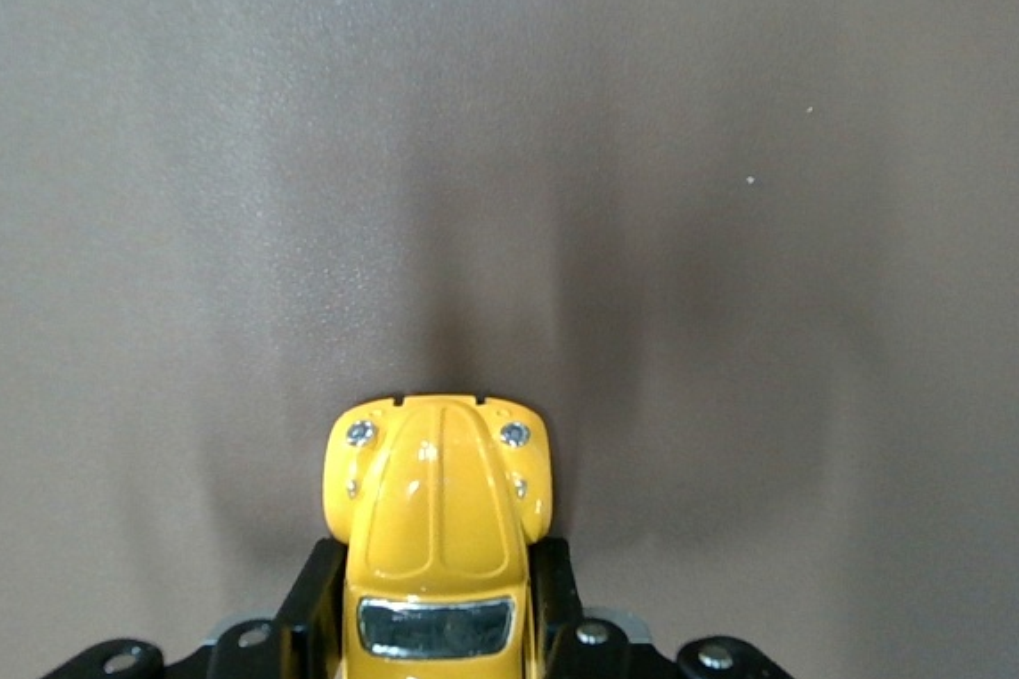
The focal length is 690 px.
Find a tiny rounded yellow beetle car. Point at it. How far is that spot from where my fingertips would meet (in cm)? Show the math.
Where the fingertips would meet: at (439, 575), depth ≈ 16.4 cm
Tiny rounded yellow beetle car: at (435, 480), depth ≈ 13.3 cm
Forward = object depth - fingertip depth = 13.3 - 16.4 = -3.1 cm
Right of the fingertips ≈ 0.1 cm
Down from the fingertips ≈ -3.0 cm
Straight-line distance = √(forward² + right² + down²) = √((-3.1)² + 0.1² + (-3.0)²) = 4.3 cm
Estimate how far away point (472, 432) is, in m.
0.137
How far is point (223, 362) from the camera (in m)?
0.151
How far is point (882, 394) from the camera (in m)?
0.157
